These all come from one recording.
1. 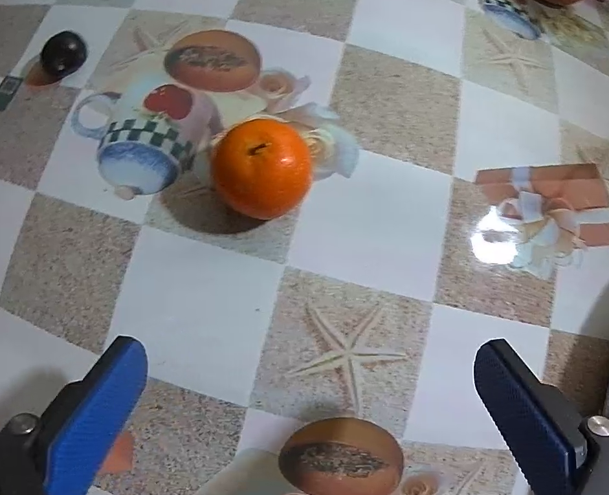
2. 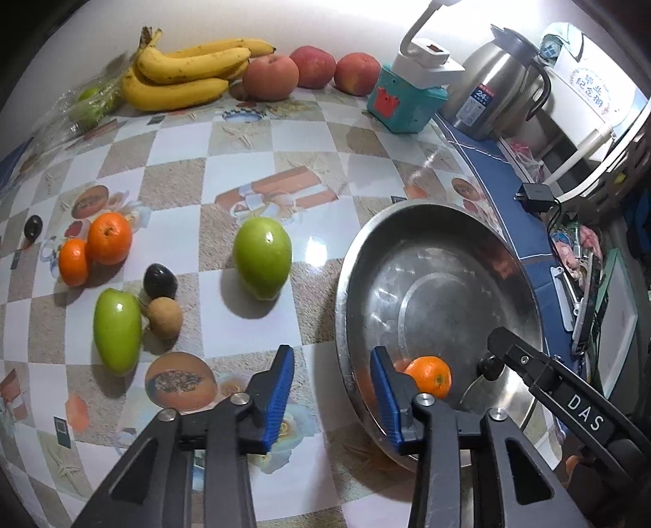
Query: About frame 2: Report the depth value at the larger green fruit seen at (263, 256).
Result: The estimated depth of the larger green fruit seen at (263, 256) from the camera is 5.6 inches.
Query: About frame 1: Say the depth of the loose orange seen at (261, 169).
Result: The distance between the lens and the loose orange seen at (261, 169) is 5.6 inches.
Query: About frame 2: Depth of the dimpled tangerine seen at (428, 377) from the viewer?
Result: Looking through the camera, the dimpled tangerine seen at (428, 377) is about 6.0 inches away.
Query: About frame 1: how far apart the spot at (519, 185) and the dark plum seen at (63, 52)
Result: The real-world distance between the spot at (519, 185) and the dark plum seen at (63, 52) is approximately 9.9 inches.
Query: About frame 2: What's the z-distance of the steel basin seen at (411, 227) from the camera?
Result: The distance between the camera and the steel basin seen at (411, 227) comes out to 8.0 inches.
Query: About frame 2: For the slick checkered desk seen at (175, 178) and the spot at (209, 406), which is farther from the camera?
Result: Looking at the slick checkered desk seen at (175, 178) and the spot at (209, 406), the one further back is the slick checkered desk seen at (175, 178).
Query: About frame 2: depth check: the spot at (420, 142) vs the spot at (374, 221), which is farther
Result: Out of the spot at (420, 142) and the spot at (374, 221), the one further from the camera is the spot at (420, 142).
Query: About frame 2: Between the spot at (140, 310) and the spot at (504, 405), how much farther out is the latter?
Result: The difference in camera distance, the spot at (504, 405) minus the spot at (140, 310), is 1.6 inches.
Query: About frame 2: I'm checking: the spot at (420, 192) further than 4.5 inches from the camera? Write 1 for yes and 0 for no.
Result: 1
